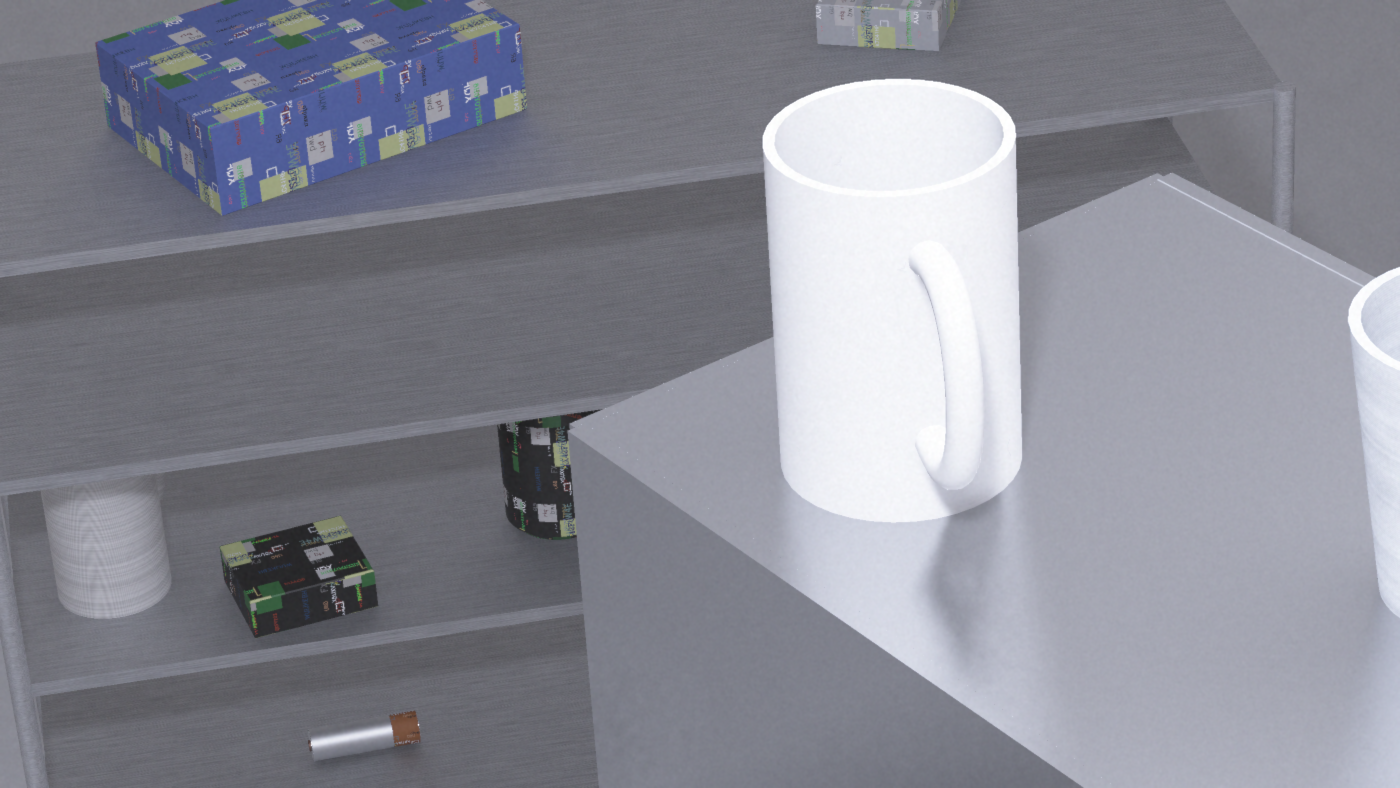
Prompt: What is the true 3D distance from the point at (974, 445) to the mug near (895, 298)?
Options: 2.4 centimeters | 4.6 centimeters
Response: 4.6 centimeters

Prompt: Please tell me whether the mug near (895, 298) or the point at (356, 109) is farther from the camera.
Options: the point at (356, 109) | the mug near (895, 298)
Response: the point at (356, 109)

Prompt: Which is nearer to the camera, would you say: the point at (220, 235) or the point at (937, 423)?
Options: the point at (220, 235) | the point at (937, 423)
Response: the point at (937, 423)

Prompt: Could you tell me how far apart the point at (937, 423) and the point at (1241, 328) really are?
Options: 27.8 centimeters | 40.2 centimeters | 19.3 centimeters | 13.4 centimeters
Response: 13.4 centimeters

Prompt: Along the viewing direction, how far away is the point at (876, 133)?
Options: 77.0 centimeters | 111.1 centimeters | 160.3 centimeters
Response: 111.1 centimeters

